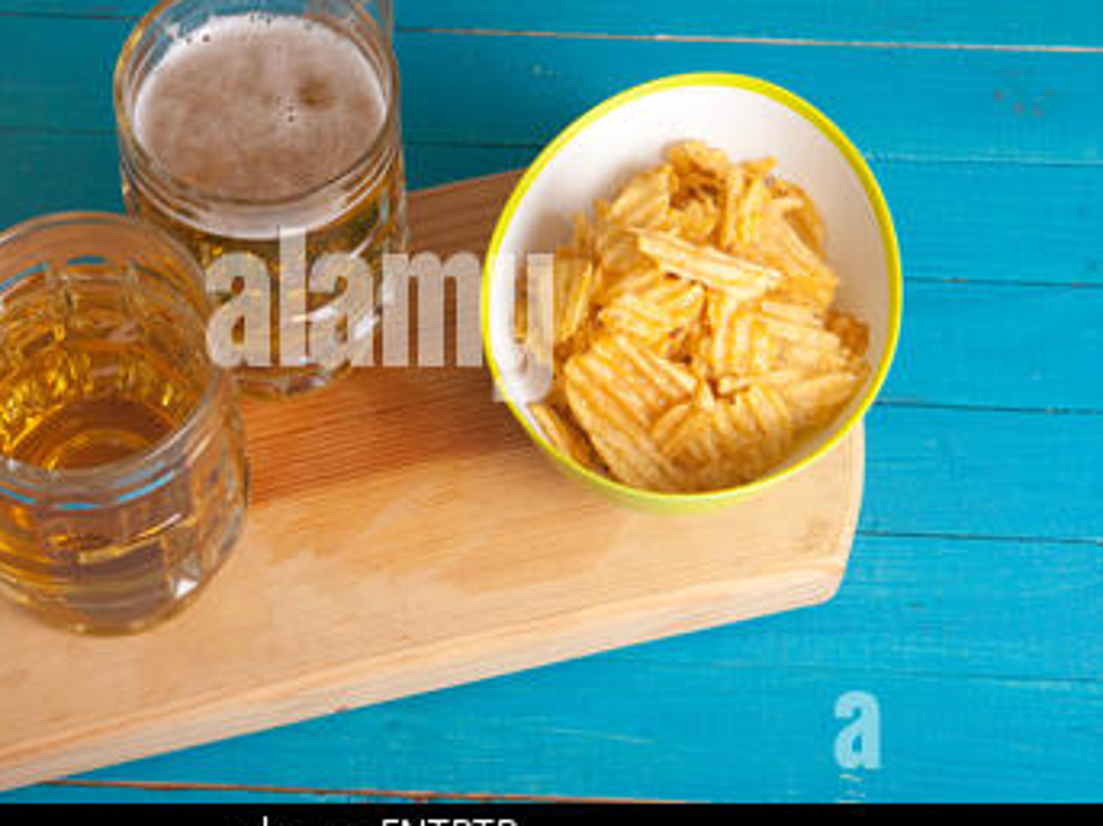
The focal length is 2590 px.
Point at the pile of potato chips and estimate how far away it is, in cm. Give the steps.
Pixel: (692, 326)
Edges: (622, 480), (773, 162)
Span in pixels = sqrt((773 - 622)^2 + (480 - 162)^2) = 352 px
Actual span: about 11.9 cm
Distance = focal length * actual span / span in pixels = 2590 * 11.9 / 352 = 87.6 cm
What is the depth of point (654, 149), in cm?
92.3
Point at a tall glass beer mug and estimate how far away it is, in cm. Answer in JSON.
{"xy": [274, 155], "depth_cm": 85.2}
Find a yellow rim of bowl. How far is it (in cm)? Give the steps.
Pixel: (876, 210)
Edges: (631, 502), (770, 85)
Span in pixels = sqrt((770 - 631)^2 + (502 - 85)^2) = 440 px
Actual span: about 14.4 cm
Distance = focal length * actual span / span in pixels = 2590 * 14.4 / 440 = 84.8 cm
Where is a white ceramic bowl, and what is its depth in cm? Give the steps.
Pixel: (741, 139)
Edges: (487, 255), (889, 213)
Span in pixels = sqrt((889 - 487)^2 + (255 - 213)^2) = 404 px
Actual span: about 14.2 cm
Distance = focal length * actual span / span in pixels = 2590 * 14.2 / 404 = 91.0 cm
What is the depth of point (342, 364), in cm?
91.5
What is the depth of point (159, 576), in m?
0.859
